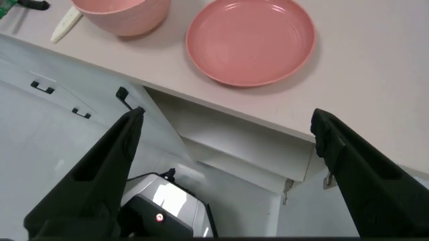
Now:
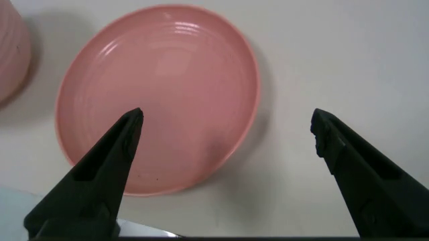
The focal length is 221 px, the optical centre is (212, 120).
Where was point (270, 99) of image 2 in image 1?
[319, 53]
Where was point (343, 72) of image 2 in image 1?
[369, 45]
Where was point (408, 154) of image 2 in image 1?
[402, 93]
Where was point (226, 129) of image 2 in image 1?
[288, 65]
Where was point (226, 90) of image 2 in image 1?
[291, 44]
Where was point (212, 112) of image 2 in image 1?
[280, 56]
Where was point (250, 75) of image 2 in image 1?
[309, 35]
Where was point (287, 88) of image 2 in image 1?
[331, 49]
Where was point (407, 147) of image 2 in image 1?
[403, 89]
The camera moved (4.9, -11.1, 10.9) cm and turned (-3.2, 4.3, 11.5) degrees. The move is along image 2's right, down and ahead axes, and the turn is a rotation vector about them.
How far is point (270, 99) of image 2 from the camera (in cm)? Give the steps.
Same point in image 1: (319, 53)
Lens distortion: small
Corrected for the turn = (319, 53) rotated by (3.2, -4.3, -11.5) degrees = (285, 23)
Disparity in y = 23 − 99 = -76 px
Pixels from centre = 23 − 120 = -97 px
Depth = (focal length × move down − pixels from centre × move ahead) / disparity = (221 × (-11.1) − (-97) × 10.9) / (-76) = (-2453.1 − (-1057.3)) / (-76) = -1395.8 / (-76) = 18.4 cm
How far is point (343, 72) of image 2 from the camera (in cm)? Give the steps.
Same point in image 1: (369, 45)
Lens distortion: small
Corrected for the turn = (369, 45) rotated by (3.2, -4.3, -11.5) degrees = (330, 7)
Disparity in y = 7 − 72 = -65 px
Pixels from centre = 7 − 120 = -113 px
Depth = (focal length × move down − pixels from centre × move ahead) / disparity = (221 × (-11.1) − (-113) × 10.9) / (-65) = (-2453.1 − (-1231.7)) / (-65) = -1221.4 / (-65) = 18.8 cm
